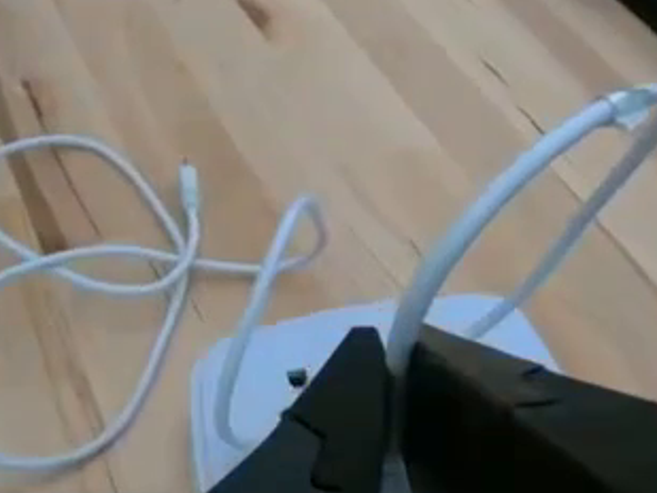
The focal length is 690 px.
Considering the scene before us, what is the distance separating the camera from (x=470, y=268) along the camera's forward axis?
0.275 m

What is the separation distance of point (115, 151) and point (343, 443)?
236mm

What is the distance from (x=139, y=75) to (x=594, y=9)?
0.271 meters

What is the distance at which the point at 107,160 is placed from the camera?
27.4 centimetres

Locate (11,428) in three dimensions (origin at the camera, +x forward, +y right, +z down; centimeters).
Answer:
(20.5, -9.5, 5.5)

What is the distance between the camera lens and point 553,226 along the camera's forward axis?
296mm

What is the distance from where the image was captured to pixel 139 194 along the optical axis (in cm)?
26.7

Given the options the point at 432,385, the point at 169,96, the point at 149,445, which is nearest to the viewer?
the point at 432,385

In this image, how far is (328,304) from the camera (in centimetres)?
25.2

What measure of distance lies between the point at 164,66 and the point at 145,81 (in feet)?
0.045

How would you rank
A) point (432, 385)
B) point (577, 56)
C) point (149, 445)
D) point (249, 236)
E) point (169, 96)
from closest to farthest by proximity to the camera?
point (432, 385), point (149, 445), point (249, 236), point (169, 96), point (577, 56)

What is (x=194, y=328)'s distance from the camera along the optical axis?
0.237 m

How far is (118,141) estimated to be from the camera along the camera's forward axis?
0.282 m

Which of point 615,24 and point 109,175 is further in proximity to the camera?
point 615,24

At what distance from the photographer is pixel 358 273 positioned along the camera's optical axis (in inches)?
10.37

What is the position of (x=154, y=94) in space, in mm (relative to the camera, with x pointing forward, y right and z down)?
(302, -77, -67)

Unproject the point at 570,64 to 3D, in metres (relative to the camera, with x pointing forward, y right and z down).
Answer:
(0.370, 0.129, -0.097)

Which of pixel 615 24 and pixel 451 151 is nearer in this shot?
pixel 451 151

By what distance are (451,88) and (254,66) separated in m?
0.097

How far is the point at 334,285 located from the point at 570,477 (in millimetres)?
207

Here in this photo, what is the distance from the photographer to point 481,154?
31.6 cm

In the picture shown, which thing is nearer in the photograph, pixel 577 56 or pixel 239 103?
pixel 239 103

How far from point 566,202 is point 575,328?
65 mm
